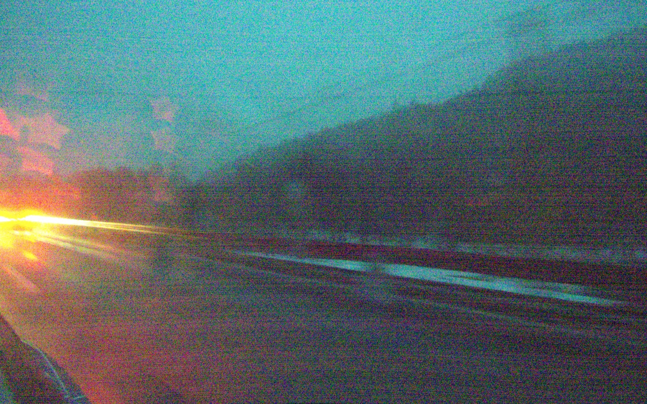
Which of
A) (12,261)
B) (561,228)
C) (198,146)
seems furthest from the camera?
(561,228)

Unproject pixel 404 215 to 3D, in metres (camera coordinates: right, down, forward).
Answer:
(18.13, 2.95, 70.76)

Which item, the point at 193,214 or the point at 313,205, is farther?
the point at 193,214

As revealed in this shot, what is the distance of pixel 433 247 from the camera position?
5506 mm

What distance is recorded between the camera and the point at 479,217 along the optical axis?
6600cm

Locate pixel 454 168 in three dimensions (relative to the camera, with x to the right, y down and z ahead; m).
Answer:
(27.22, -6.30, 67.47)

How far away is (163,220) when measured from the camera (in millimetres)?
74296

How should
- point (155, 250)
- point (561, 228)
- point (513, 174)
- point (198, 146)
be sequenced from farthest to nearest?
point (513, 174) > point (561, 228) > point (155, 250) > point (198, 146)

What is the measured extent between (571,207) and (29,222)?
255ft

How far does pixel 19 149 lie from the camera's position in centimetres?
337

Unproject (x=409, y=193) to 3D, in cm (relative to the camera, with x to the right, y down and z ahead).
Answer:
(2087, -155, 7679)

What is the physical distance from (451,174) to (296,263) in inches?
1603

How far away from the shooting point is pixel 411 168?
75.8 m

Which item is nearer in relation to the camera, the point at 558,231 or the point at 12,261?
the point at 12,261

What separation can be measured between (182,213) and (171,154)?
265 feet

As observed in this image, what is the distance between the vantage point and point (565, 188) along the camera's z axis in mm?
66129

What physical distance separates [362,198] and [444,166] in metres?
19.0

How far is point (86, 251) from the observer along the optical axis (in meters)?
11.3

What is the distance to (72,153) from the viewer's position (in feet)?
12.0

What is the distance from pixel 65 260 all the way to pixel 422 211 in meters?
69.2

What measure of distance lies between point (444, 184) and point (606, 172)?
30.6 m

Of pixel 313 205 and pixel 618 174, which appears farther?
pixel 618 174

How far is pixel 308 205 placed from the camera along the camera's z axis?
56407mm
